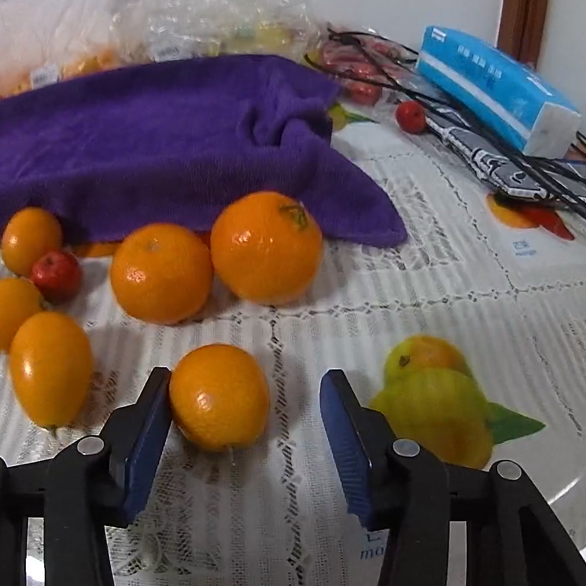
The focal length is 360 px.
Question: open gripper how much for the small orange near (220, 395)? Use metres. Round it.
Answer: It's about 0.03m across.

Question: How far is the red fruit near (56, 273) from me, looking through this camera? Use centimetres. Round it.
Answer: That's 14cm.

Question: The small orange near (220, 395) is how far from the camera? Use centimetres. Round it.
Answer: I'd say 10cm.

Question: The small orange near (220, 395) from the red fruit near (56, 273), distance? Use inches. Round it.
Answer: Around 4in, point to point.

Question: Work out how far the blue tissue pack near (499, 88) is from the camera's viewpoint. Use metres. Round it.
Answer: Close to 0.21m.

